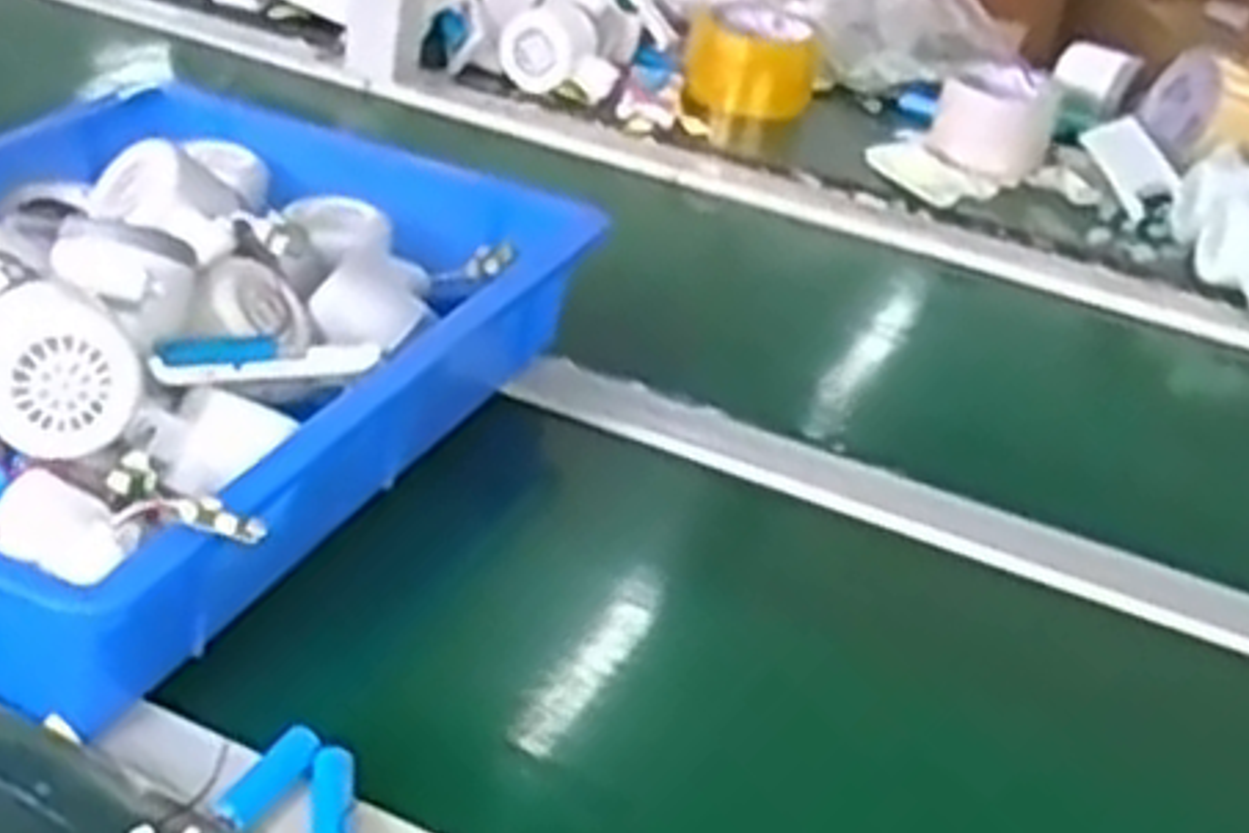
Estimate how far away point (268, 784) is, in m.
0.599
